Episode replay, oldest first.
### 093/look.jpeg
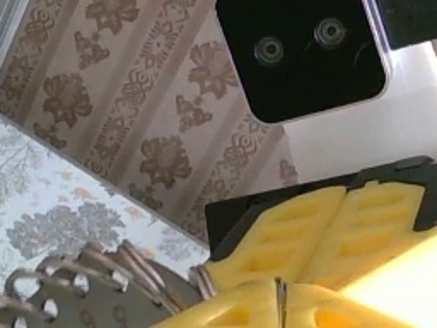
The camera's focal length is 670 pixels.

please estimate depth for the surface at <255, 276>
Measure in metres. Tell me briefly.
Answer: That's 0.129 metres.
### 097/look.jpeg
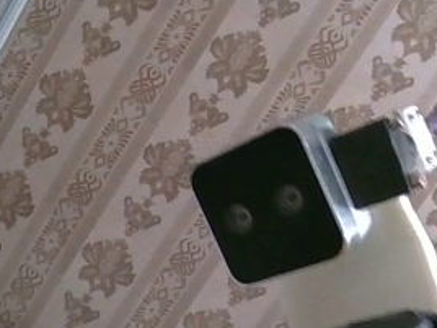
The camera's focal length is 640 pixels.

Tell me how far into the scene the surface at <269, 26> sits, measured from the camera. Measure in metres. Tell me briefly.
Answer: The camera is 0.690 metres from the surface at <269, 26>.
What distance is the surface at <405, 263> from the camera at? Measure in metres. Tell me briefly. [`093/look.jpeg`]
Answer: About 0.111 metres from the camera.
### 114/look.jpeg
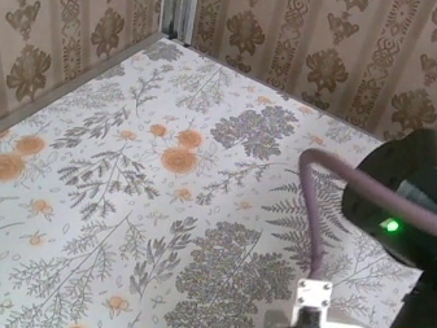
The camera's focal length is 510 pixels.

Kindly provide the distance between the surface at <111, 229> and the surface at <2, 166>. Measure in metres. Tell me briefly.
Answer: Just about 0.137 metres.
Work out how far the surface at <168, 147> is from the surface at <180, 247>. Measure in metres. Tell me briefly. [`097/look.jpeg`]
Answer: About 0.111 metres, straight-line.
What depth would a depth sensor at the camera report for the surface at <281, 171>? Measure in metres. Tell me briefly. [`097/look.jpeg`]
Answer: Around 0.184 metres.
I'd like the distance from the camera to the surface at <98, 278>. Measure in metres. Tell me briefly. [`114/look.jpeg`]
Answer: It's roughly 0.453 metres from the lens.
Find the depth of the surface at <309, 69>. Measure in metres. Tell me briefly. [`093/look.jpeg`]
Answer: 0.182 metres.
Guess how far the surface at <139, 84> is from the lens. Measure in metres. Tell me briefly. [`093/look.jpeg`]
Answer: The surface at <139, 84> sits about 0.783 metres away.
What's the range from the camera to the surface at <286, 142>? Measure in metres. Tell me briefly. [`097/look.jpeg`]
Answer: Estimated at 0.182 metres.
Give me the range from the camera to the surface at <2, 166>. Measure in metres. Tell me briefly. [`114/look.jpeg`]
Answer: Approximately 0.532 metres.
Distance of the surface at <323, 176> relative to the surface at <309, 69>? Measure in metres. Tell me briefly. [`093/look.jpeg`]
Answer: 0.035 metres or so.
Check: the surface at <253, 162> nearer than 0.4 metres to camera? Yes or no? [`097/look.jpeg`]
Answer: yes
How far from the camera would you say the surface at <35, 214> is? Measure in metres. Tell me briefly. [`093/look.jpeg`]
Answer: Around 0.665 metres.
